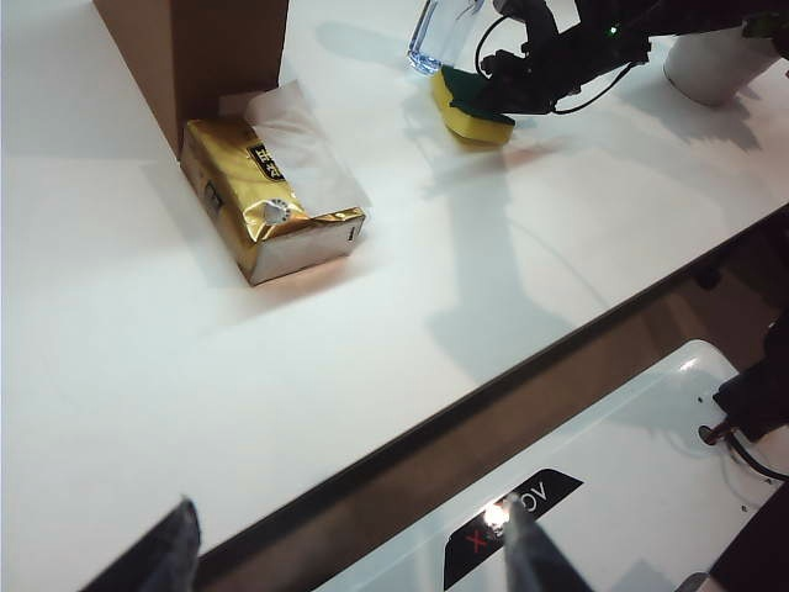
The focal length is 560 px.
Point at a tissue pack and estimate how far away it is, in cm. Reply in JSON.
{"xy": [275, 239], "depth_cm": 42.9}
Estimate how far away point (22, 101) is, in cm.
48.6
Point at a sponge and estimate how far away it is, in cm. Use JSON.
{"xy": [456, 86], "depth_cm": 64.5}
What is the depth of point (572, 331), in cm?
55.1
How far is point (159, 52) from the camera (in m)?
0.441
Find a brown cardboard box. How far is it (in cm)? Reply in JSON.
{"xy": [192, 52], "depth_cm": 42.3}
